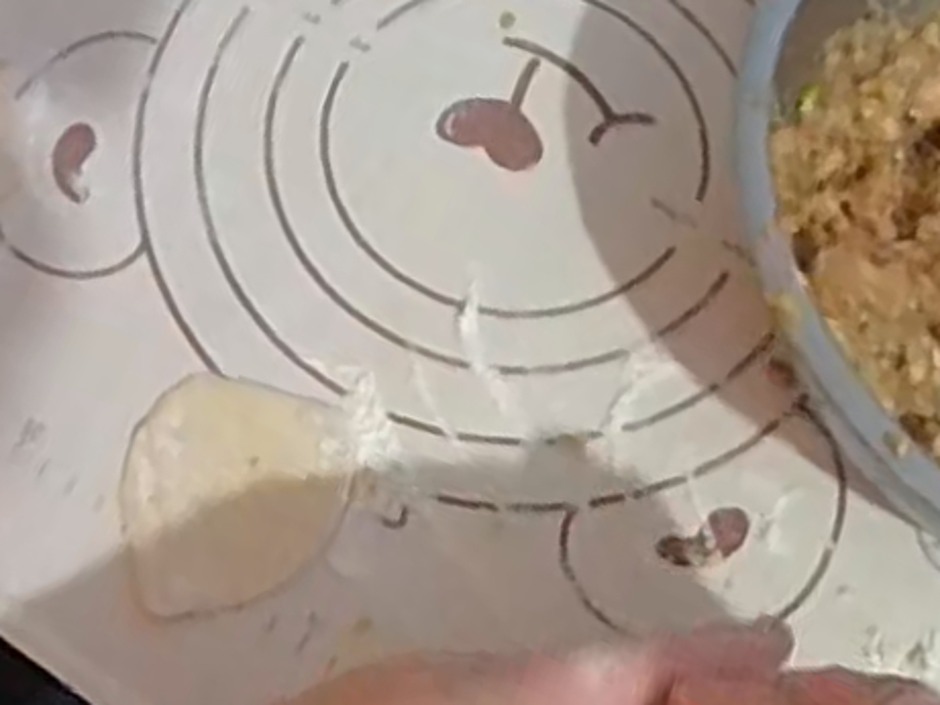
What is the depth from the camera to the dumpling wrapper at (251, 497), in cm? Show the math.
Edges: (211, 375), (211, 616)
Actual size across the line of sight ≈ 6.5 cm
Size in pixels = 616 - 375 = 241 px
Focal length ≈ 1280 px
Depth = focal length · actual size / size in pixels = 1280 · 6.5 / 241 = 34.5 cm
